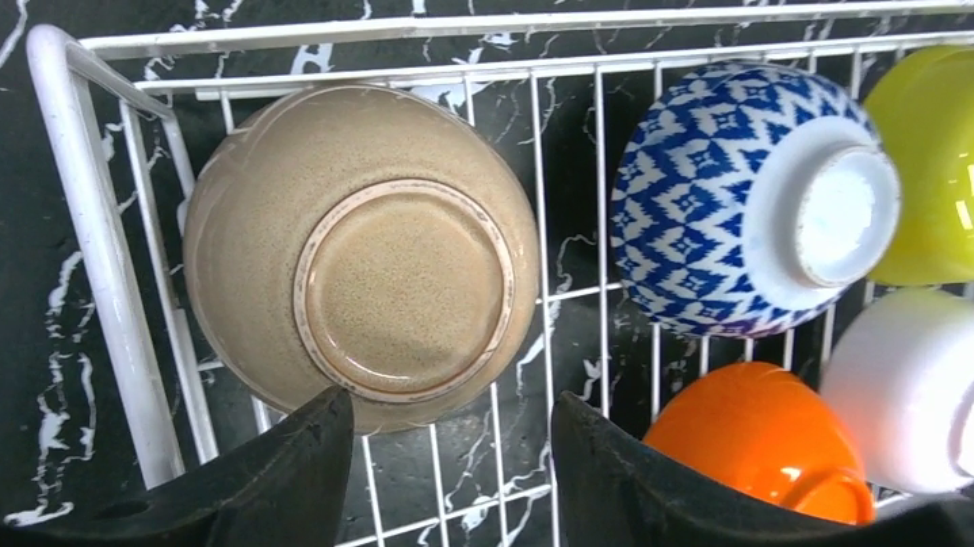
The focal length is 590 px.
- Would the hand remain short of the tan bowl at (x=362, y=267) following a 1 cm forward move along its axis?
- Yes.
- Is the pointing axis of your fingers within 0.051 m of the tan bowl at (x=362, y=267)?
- Yes.
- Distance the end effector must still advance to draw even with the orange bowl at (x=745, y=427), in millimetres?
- The orange bowl at (x=745, y=427) is 43 mm ahead.
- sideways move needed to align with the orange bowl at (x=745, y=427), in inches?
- Looks like 4.8 in to the right.
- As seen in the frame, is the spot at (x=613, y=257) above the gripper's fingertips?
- Yes.
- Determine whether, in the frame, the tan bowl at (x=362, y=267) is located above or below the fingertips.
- In the frame, the tan bowl at (x=362, y=267) is above the fingertips.
